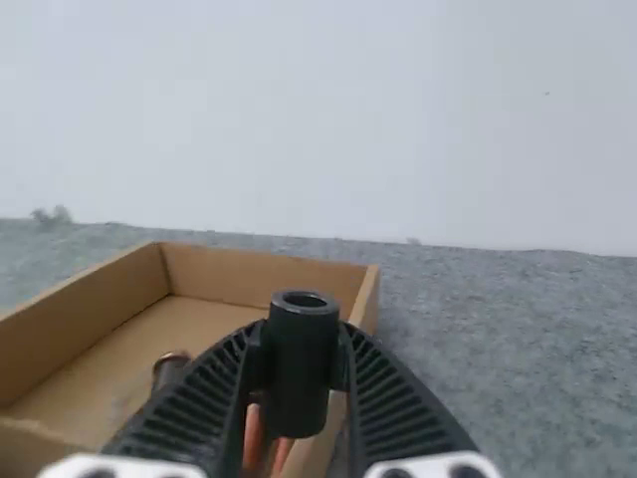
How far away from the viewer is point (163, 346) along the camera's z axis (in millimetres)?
243

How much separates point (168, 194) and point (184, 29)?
14.4 cm

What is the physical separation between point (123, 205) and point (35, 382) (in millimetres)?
255

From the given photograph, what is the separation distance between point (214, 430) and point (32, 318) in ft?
0.555

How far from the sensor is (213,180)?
40.8 cm

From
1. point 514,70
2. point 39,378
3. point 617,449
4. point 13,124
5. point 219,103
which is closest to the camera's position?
point 617,449

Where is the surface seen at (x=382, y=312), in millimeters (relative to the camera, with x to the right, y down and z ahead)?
(34, 46, 282)

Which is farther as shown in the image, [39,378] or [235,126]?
[235,126]

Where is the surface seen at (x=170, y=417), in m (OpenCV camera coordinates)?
(-0.029, 0.032, 0.082)

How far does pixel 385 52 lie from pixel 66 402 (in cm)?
30.5

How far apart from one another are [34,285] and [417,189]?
29.9 cm

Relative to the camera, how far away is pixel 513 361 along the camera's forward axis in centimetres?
23.3

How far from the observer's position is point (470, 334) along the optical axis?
25.7 cm

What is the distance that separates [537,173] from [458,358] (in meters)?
0.191

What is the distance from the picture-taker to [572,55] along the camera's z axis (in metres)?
0.322

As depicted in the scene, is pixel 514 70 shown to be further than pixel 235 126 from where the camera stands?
No

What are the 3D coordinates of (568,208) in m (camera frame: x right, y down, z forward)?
(0.192, -0.025, 0.359)

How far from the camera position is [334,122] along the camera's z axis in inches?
14.57

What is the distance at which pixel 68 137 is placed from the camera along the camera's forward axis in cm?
42.0

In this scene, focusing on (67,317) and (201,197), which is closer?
(67,317)

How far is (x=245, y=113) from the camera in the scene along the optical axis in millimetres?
381

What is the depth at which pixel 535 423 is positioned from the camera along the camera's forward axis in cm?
19.1

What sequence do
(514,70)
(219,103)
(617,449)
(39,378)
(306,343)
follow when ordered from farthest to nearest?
(219,103) → (514,70) → (39,378) → (617,449) → (306,343)
